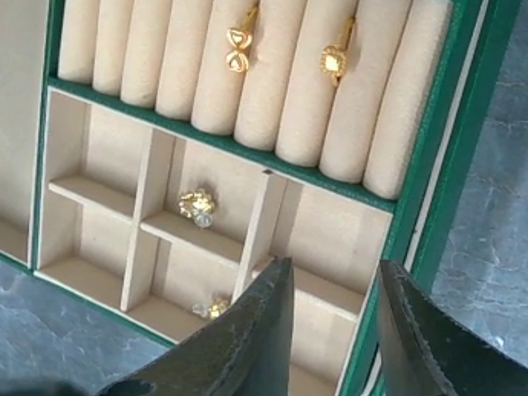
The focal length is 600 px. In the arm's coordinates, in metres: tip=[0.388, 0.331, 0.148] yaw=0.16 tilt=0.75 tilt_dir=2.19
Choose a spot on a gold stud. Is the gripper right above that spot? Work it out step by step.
Gold stud: pixel (334, 55)
Where the gripper would land: (390, 226)
Error right in the image ≈ -0.020 m
Error up in the image ≈ 0.053 m
Image right, in the arm's axes = (cos(yaw), sin(yaw)) = (cos(0.16), sin(0.16)) = (0.987, 0.159)
Image up, in the arm's axes = (-sin(yaw), cos(yaw)) = (-0.159, 0.987)
Move = error right × image right + error up × image up = -0.020 × (0.987, 0.159) + 0.053 × (-0.159, 0.987) = (-0.028, 0.049) m
New position = tip + move = (0.388, 0.331) + (-0.028, 0.049) = (0.360, 0.380) m
Distance to move = √((-0.028)² + 0.049²) = 0.056 m
Lined up (within 0.02 m)? 0.056 ≥ 0.02, so no
